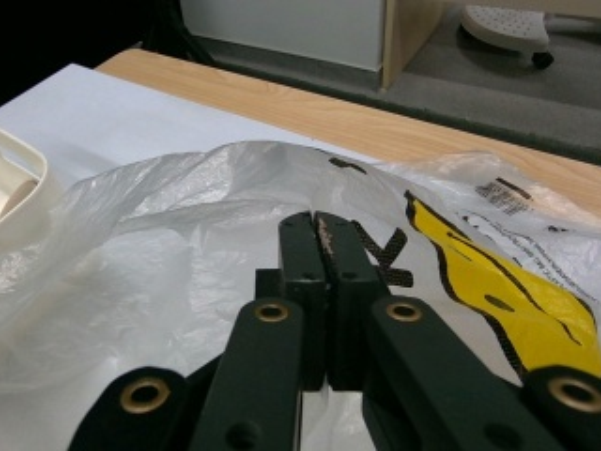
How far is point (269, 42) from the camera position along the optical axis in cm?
165.6

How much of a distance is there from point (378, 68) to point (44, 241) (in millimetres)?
1446

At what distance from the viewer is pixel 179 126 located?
0.432m

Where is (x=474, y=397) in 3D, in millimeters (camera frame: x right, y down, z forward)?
(22, 22, 53)

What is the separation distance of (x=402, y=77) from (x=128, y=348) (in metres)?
1.546

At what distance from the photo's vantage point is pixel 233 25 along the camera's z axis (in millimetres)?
1686

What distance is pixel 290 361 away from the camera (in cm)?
6.0

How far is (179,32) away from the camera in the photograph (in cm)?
143.8

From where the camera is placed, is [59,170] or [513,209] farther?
[59,170]

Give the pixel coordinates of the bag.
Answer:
[250,188]

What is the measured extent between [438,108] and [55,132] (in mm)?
1274

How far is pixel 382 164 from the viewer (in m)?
0.370

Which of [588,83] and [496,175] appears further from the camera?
[588,83]

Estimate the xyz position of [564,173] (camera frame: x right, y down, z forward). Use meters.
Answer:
(0.228, -0.045, 0.368)

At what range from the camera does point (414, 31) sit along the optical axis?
61.20 inches

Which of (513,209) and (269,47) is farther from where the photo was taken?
(269,47)

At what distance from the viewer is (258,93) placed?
0.496 meters

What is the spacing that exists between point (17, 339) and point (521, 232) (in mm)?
358
